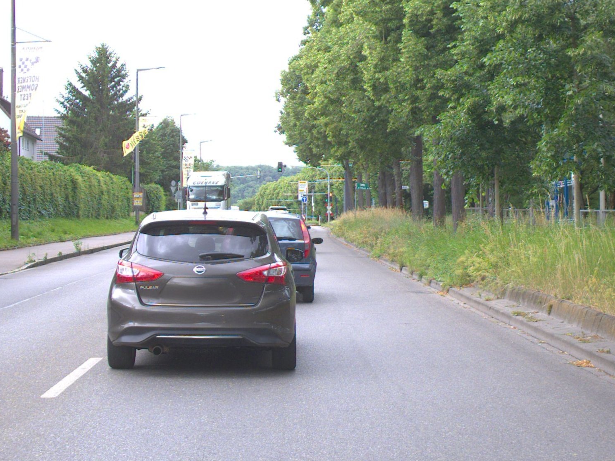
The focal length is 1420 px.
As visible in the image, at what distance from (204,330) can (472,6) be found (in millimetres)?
23443

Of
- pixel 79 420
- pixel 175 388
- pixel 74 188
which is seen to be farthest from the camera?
pixel 74 188

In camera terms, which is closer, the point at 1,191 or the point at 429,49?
the point at 429,49

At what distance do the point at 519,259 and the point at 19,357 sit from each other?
11.1 meters

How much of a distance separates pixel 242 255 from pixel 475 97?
72.1 ft

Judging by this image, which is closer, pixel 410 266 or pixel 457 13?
pixel 410 266

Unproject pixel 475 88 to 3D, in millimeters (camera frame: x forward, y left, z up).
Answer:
(33950, -4038, 3375)

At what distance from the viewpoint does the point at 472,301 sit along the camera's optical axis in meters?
24.5

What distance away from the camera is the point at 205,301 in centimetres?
1252

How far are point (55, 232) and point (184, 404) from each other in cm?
4879

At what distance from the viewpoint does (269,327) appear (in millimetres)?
12505

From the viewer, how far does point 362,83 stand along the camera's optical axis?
167ft

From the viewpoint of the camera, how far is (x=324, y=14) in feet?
217

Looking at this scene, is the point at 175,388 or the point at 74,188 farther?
the point at 74,188

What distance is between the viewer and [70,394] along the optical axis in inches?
465

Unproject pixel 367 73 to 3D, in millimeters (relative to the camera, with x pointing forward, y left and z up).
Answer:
(50636, -2155, 5563)

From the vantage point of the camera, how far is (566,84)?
1000 inches

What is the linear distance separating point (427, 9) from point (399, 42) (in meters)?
3.88

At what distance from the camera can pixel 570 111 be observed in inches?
1014

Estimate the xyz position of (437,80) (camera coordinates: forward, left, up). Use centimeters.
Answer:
(3931, -360, 414)

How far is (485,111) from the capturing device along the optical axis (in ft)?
108

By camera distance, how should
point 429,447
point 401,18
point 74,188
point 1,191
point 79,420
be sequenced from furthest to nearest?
point 74,188 > point 1,191 > point 401,18 > point 79,420 > point 429,447

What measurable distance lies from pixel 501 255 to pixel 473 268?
168cm
